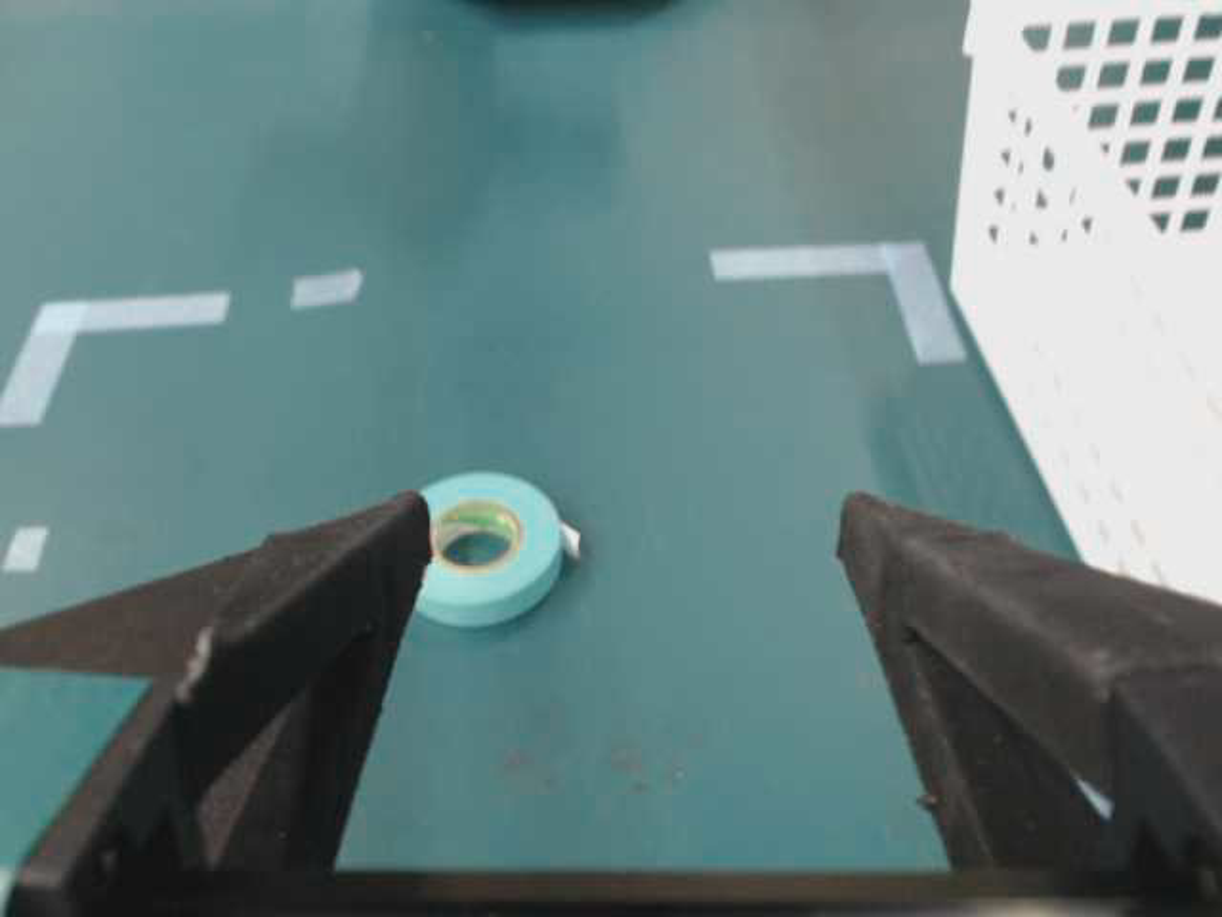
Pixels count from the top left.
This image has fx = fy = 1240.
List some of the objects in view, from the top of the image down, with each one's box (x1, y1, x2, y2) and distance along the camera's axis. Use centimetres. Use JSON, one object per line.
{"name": "white plastic basket", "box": [953, 0, 1222, 600], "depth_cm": 34.3}
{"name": "teal tape roll", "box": [416, 472, 561, 629], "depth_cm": 39.6}

